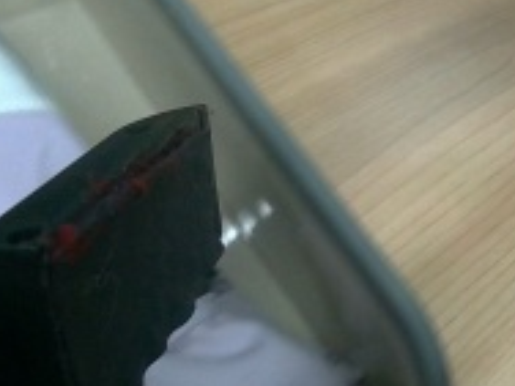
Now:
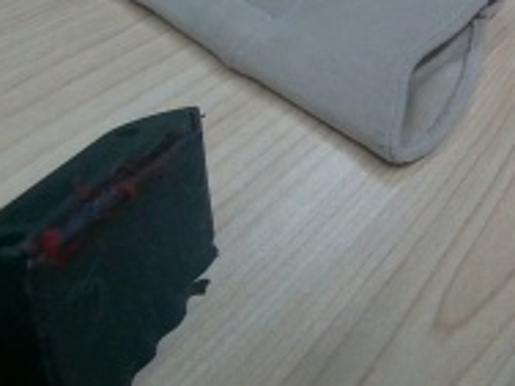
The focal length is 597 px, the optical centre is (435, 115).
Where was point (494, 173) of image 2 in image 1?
out of view
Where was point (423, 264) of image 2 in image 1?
out of view
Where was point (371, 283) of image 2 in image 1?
out of view
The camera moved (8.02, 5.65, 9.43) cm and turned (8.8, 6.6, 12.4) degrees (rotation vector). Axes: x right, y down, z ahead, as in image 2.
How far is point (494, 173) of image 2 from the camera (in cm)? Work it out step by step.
In image 1: out of view, so can't triangulate
Estimated depth ≈ 15.9 cm
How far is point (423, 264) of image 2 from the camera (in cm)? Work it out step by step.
In image 1: out of view, so can't triangulate
Estimated depth ≈ 13.7 cm
